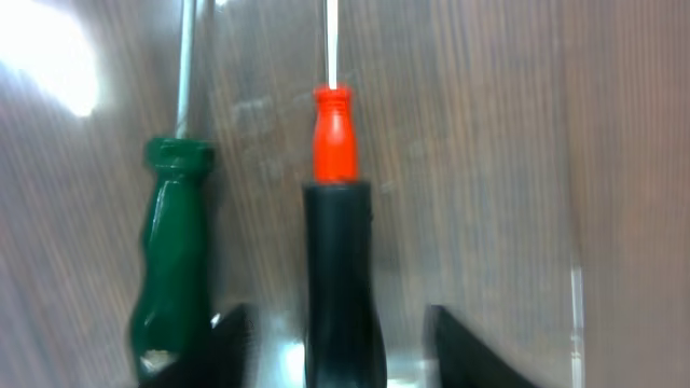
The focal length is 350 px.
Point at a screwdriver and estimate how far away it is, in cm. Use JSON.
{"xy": [346, 356], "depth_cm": 8.5}
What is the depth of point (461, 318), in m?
0.118
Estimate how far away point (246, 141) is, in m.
0.098
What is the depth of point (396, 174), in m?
0.106
